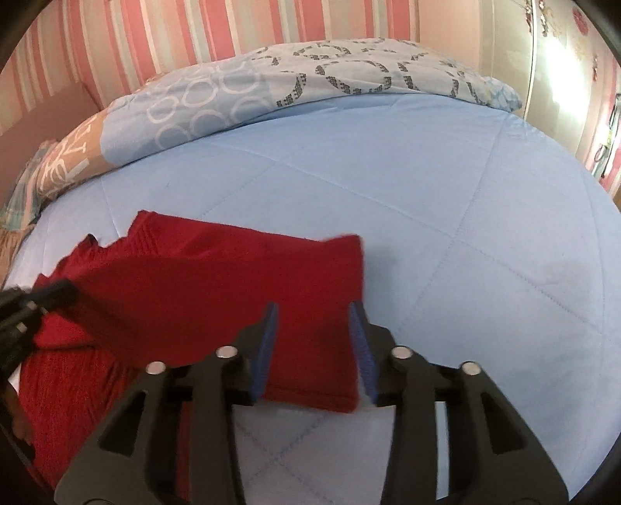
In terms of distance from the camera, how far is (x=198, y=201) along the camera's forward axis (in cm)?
30.0

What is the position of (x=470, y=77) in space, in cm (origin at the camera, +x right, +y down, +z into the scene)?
(46.0, -49.0, 43.8)

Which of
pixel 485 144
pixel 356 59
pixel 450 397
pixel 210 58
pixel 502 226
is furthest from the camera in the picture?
pixel 210 58

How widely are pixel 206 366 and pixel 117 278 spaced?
19.5 cm

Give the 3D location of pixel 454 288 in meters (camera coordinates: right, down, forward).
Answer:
(0.122, 0.034, 0.176)

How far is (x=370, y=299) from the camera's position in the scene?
18.2cm

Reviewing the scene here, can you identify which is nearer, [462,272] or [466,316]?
[466,316]

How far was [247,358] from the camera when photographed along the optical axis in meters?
0.08

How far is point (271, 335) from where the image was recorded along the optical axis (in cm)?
10.1

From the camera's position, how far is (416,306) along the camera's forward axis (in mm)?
172

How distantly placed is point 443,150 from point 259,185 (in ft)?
0.94

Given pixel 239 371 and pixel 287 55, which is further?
pixel 287 55

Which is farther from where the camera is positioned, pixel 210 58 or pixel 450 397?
pixel 210 58

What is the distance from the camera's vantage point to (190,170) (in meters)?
0.37

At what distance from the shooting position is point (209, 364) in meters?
0.07

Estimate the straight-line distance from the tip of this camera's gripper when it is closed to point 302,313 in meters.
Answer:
0.04

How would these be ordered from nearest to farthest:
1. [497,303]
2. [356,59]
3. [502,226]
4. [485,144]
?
[497,303] < [502,226] < [485,144] < [356,59]

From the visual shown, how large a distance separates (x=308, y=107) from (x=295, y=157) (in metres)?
0.21

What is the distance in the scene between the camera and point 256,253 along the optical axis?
21.5 centimetres

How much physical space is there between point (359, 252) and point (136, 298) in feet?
0.67

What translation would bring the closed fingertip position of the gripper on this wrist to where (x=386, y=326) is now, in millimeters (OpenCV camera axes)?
(55, 21, 36)

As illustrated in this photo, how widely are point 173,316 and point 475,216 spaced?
0.32 metres

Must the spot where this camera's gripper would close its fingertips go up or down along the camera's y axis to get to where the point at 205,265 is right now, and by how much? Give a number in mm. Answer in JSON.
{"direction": "up", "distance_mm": 21}

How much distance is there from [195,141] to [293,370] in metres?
0.53

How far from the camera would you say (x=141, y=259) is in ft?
0.64

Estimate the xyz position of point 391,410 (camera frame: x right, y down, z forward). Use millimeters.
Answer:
(53, 107, 126)

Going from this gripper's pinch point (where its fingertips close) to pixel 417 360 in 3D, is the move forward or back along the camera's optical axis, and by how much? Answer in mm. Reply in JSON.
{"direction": "back", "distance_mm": 57}
